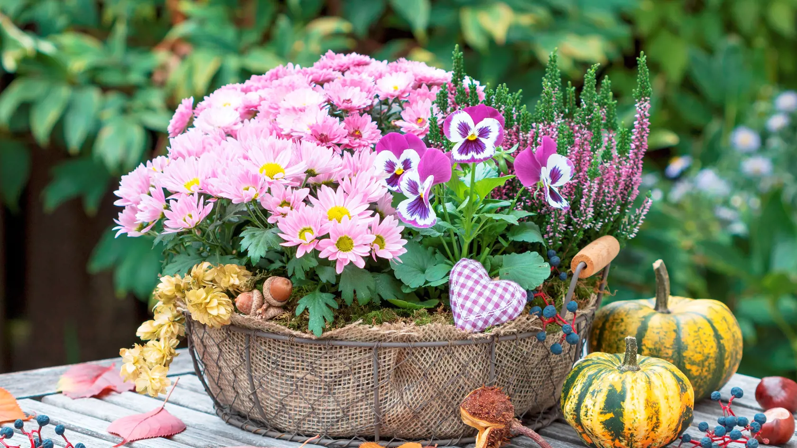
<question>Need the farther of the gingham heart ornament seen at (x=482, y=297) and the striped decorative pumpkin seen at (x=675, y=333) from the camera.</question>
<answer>The striped decorative pumpkin</answer>
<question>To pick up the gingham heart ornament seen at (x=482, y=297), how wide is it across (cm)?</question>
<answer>Roughly 6.2 cm</answer>
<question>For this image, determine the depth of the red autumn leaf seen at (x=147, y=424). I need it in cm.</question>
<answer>Roughly 95.5 cm</answer>
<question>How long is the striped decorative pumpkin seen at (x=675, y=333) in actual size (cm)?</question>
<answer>Roughly 13.7 cm</answer>
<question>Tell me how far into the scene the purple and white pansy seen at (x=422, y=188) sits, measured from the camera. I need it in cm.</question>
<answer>Roughly 85.7 cm</answer>
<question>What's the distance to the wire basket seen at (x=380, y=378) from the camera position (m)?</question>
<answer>Roughly 0.902 m</answer>
